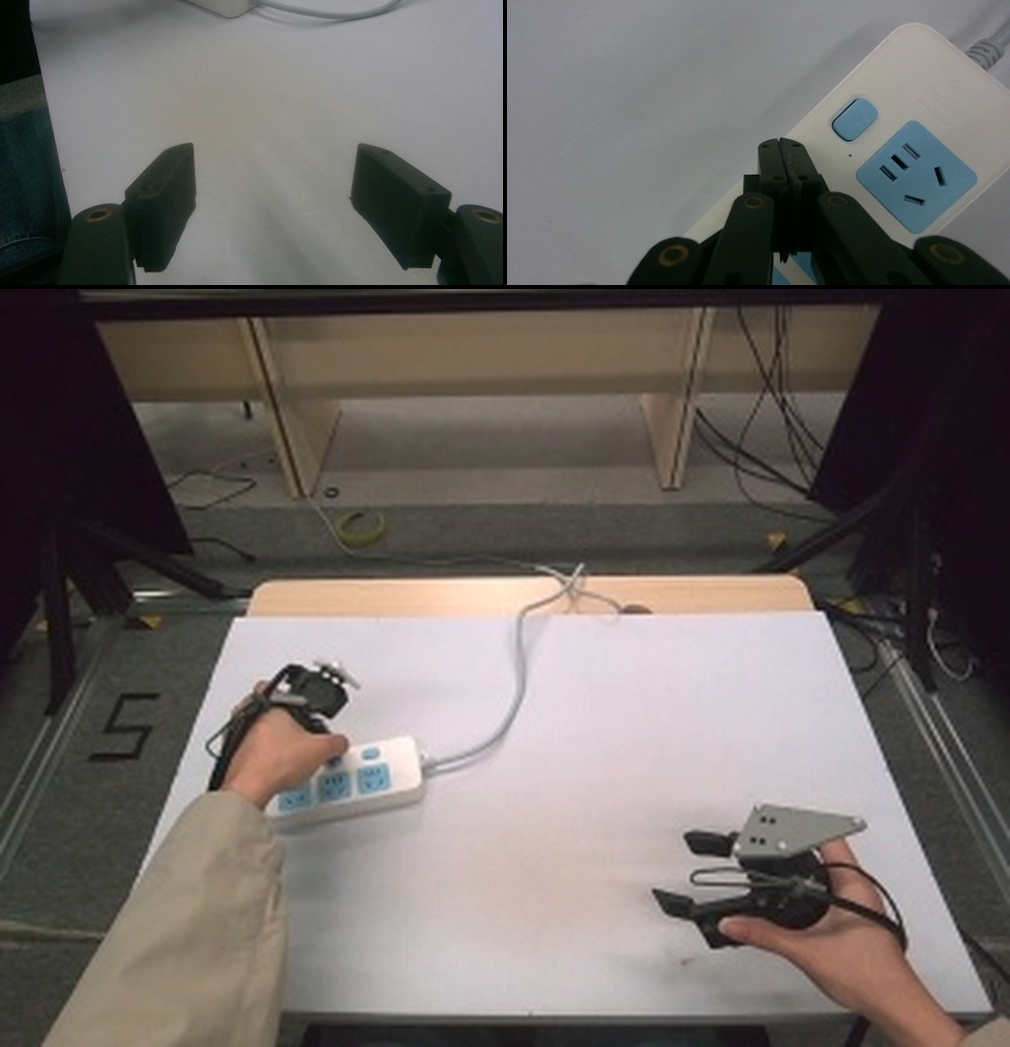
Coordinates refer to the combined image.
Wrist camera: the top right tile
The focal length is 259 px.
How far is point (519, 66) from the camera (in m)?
0.171
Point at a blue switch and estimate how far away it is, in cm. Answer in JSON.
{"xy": [854, 117], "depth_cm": 10.7}
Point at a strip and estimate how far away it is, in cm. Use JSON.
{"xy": [923, 117], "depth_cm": 10.5}
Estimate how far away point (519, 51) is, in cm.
17.2
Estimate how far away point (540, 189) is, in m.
0.161
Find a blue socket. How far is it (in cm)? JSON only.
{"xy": [917, 175], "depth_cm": 10.3}
